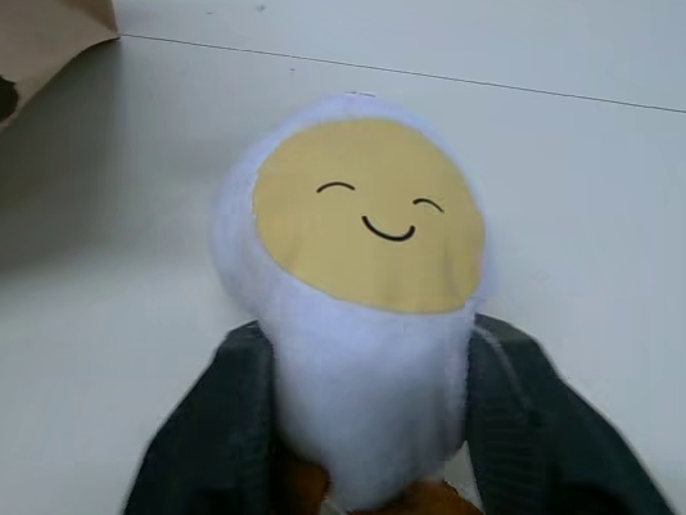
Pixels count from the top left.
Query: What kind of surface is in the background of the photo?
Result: The background is a plain, whitish surface with a thin dark line across it.
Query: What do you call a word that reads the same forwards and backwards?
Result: A palindrome
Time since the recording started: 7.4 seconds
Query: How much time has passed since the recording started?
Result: 7.4 seconds
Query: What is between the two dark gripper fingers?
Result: A soft white toy with a yellow face is between the gripper fingers.
Query: How far away from the viewer does the white-yellow egg plush located at [353, 288] sit in m? Number only.
Result: 0.079
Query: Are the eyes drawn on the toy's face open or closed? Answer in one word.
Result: Closed
